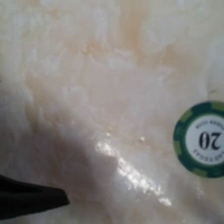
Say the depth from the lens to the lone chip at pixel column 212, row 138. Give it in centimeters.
12.8 cm
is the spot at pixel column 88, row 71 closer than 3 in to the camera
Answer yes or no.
no
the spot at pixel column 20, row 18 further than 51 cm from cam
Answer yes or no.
no
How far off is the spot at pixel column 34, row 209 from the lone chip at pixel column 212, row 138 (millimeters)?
105 mm
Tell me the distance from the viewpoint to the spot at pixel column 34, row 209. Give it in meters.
0.138 m
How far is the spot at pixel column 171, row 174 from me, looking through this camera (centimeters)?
14.0 cm
